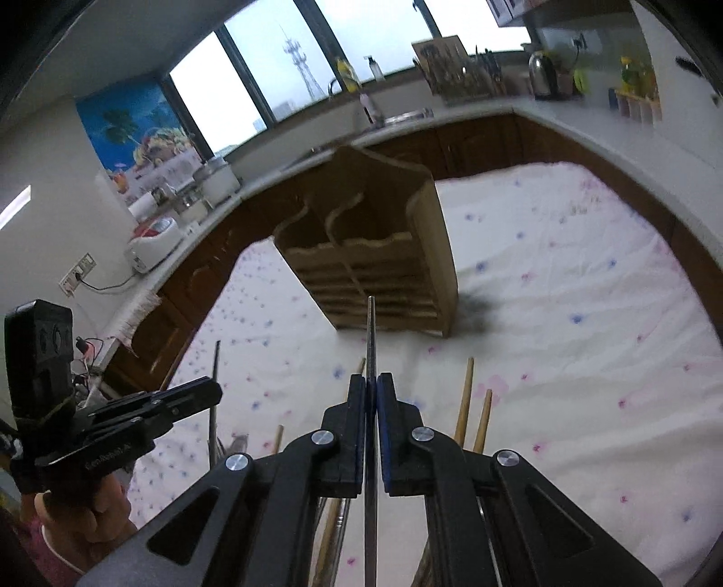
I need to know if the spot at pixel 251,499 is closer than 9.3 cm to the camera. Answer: Yes
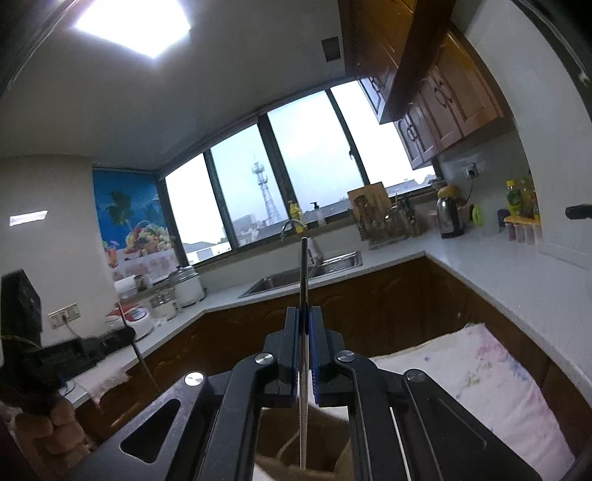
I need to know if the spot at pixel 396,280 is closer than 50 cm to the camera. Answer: No
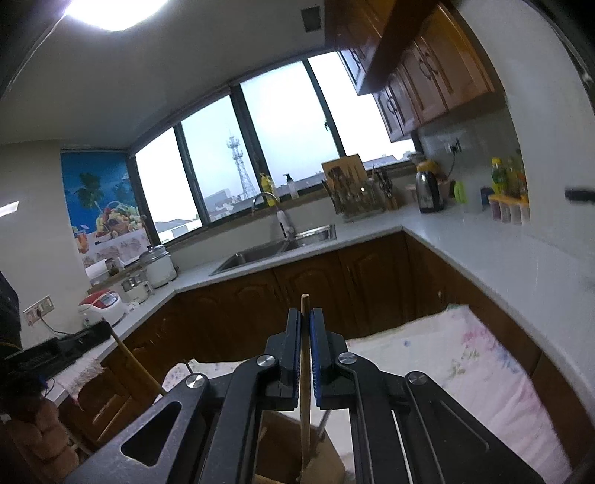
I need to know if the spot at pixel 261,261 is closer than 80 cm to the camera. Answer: No
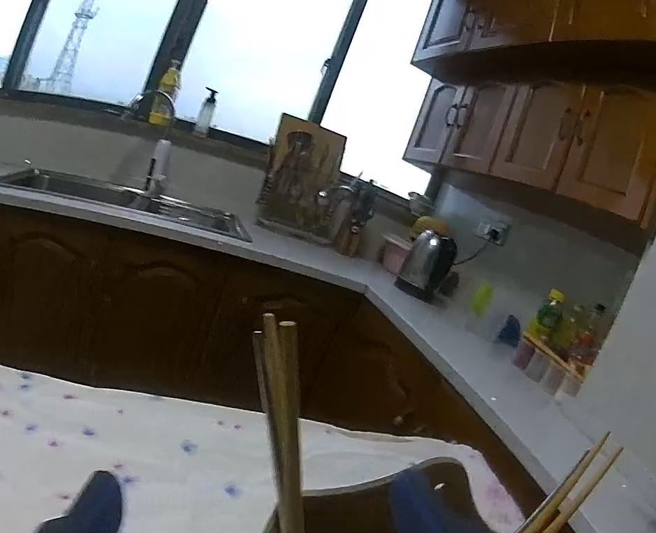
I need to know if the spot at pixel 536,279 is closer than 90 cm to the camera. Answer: No
